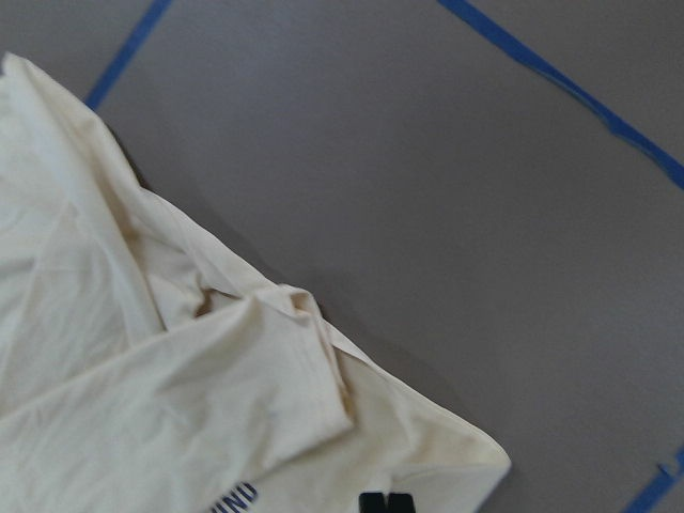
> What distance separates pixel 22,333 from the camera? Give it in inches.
11.9 in
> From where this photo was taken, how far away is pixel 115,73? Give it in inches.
12.4 in
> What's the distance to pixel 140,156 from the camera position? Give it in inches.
12.2 in
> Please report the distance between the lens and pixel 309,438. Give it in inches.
11.3 in
